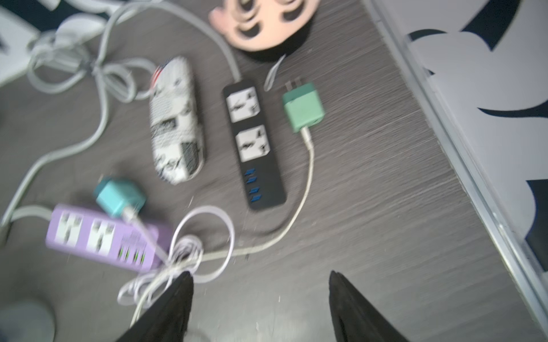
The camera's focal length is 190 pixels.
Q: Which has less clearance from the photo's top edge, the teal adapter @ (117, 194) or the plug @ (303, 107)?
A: the plug
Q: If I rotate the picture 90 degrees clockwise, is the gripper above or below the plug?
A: above
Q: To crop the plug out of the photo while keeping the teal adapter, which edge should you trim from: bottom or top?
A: top
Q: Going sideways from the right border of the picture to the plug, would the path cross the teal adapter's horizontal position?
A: no
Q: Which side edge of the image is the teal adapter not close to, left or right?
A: right
